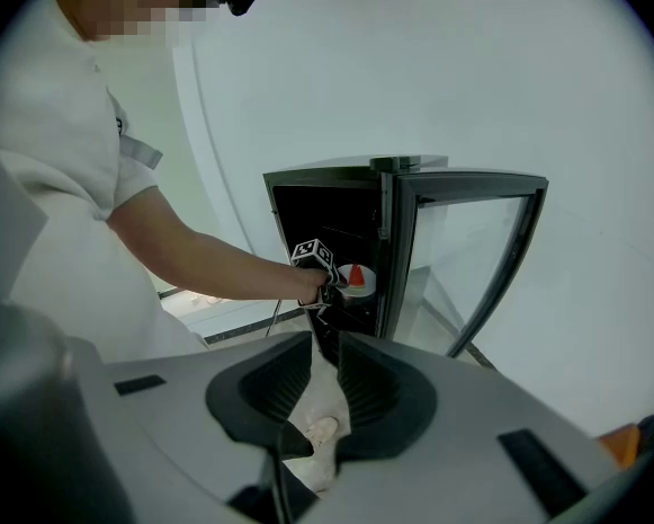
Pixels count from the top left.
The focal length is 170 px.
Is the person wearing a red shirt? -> No, the person's shirt is white.
how far away is point (435, 276) from the camera in this shot
Report lengths in meters. Leave out the unit. -> 0.289
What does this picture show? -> A person in white reaches into an open black cabinet-like appliance with a glass door, holding a white plate with something red on it, seen past dark gripper jaws.
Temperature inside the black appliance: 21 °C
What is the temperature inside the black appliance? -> The temperature inside the black appliance is 21 °C.
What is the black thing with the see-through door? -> It is a boxy cabinet-like appliance, possibly a small fridge or oven, with its glass door open.
